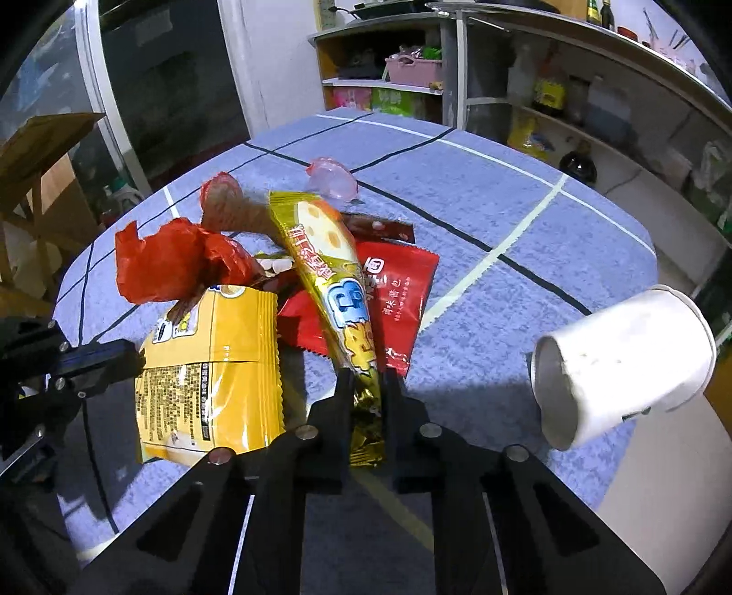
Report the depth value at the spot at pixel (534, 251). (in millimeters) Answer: 176
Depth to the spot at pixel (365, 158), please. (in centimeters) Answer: 28.6
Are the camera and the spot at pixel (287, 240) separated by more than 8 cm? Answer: Yes.
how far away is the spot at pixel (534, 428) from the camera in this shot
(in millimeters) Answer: 107
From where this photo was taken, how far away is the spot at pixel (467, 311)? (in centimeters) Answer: 15.1
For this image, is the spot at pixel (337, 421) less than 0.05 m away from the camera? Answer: No.
